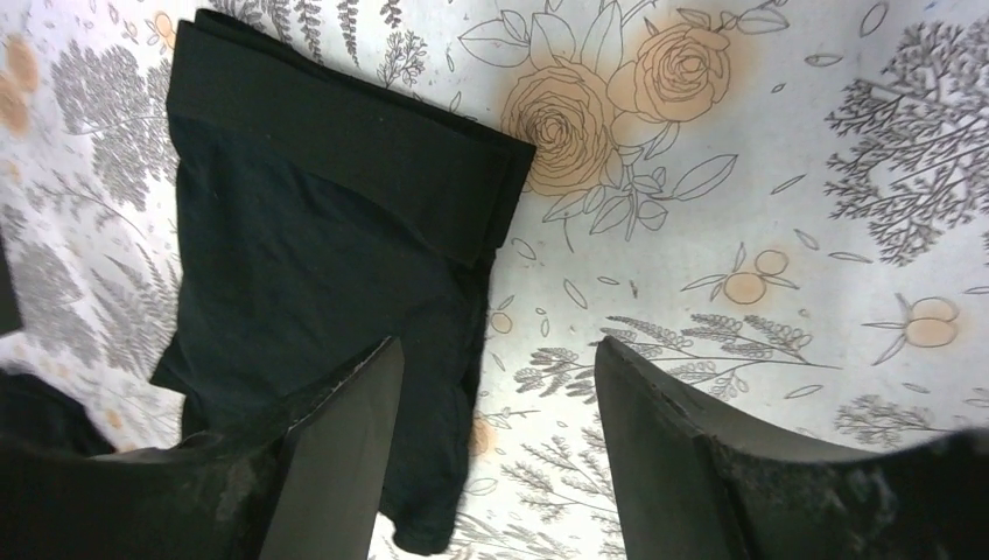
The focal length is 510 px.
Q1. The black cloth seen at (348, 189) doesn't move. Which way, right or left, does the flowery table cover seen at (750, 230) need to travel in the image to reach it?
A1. left

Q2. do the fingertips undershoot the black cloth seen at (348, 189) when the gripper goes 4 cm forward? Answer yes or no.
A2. yes

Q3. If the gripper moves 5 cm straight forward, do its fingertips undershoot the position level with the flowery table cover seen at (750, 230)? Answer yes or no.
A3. no

